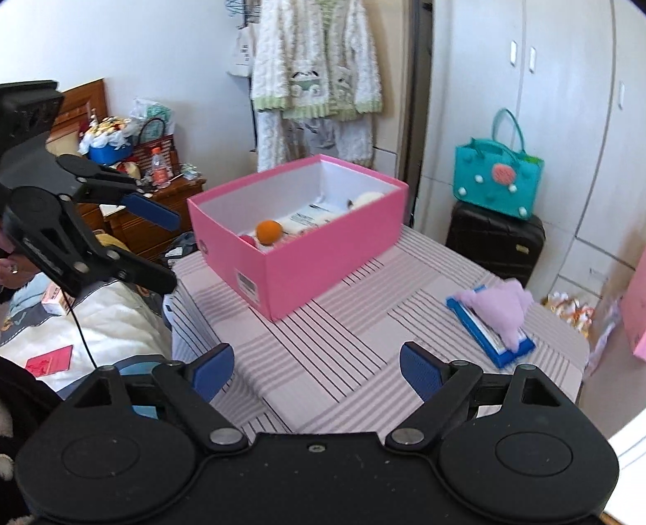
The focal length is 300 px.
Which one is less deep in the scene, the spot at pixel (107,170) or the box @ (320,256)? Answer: spot at pixel (107,170)
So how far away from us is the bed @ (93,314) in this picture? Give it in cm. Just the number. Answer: 66.7
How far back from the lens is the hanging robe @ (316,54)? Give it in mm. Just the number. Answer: 963
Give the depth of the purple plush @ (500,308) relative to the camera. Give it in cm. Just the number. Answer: 34.3
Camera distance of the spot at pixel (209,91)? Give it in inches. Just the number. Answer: 53.5
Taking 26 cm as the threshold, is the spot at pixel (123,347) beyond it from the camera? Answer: Yes
